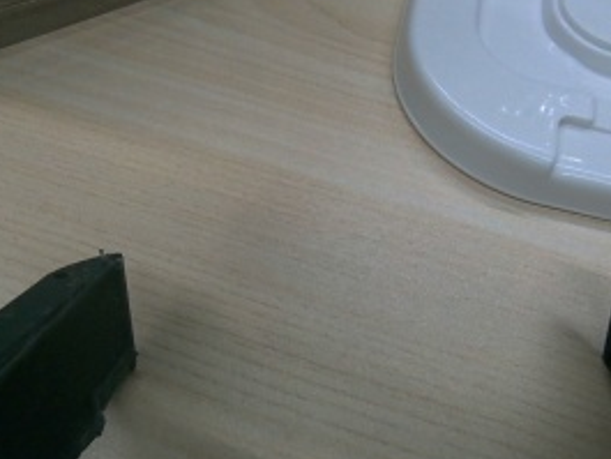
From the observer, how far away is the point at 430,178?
115mm

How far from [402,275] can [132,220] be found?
0.06 metres

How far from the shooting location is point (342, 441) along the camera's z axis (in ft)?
0.29

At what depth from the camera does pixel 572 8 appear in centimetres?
12.4

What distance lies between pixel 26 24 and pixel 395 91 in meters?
0.10

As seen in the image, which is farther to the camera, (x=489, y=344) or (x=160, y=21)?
(x=160, y=21)

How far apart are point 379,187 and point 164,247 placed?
0.05 metres

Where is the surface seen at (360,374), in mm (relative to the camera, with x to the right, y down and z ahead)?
(11, 28, 94)

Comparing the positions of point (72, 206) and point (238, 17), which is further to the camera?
point (238, 17)

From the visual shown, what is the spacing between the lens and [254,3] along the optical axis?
0.478ft

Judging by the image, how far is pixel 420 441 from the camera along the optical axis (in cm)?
8.8

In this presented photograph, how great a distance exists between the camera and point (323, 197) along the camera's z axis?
11.3 centimetres

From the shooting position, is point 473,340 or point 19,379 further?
point 473,340

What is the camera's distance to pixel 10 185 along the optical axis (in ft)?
0.39

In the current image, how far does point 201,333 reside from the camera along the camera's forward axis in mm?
100

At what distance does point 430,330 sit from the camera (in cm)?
9.8

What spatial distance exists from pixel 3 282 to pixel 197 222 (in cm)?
4.2

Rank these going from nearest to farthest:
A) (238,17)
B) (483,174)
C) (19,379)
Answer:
(19,379) → (483,174) → (238,17)

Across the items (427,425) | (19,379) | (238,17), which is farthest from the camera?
(238,17)

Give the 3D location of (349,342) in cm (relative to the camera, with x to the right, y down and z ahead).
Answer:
(0.9, 2.2, 9.7)

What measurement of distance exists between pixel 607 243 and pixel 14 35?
6.28 inches

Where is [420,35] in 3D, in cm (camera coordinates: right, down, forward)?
(2.8, -4.6, 11.9)
